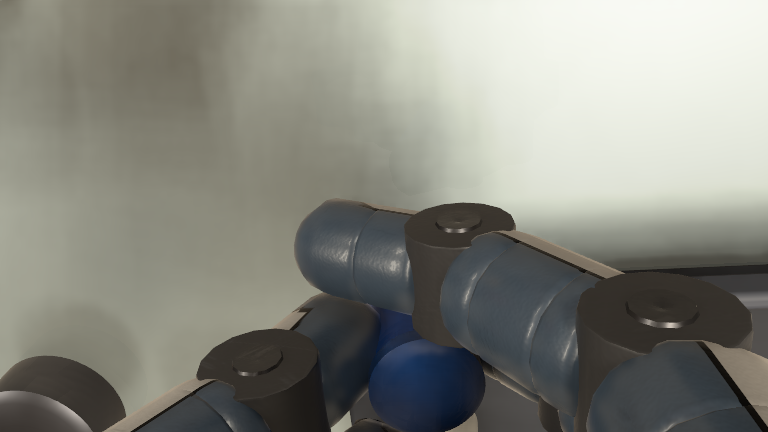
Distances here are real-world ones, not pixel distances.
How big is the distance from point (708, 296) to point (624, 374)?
0.63 inches

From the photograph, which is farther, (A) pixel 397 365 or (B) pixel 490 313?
(A) pixel 397 365

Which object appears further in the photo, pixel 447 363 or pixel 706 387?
pixel 447 363

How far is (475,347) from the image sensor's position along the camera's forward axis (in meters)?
0.092

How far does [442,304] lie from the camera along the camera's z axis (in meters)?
0.095

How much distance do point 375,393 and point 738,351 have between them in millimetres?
65

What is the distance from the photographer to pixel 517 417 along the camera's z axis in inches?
8.29

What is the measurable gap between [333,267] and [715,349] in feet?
0.187

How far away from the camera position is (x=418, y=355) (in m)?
0.116

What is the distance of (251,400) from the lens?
0.340 ft

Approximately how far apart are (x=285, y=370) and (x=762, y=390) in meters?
0.068

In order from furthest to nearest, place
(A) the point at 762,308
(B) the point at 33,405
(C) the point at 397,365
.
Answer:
(B) the point at 33,405 → (A) the point at 762,308 → (C) the point at 397,365

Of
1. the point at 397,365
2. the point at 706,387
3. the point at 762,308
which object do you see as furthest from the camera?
the point at 762,308

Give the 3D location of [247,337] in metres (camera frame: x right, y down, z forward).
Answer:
(-0.023, 0.020, 0.119)

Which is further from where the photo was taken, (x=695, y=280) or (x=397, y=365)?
(x=397, y=365)

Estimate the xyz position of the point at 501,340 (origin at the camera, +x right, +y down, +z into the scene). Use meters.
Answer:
(0.014, 0.015, 0.086)

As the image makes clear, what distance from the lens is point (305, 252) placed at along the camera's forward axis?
0.111 metres

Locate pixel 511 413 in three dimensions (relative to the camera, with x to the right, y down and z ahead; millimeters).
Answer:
(38, 59, 210)

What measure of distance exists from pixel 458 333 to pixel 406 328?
0.096 feet

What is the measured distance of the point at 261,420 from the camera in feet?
0.340

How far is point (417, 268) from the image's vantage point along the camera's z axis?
0.099m

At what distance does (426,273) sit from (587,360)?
0.029 metres

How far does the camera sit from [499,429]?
213 millimetres
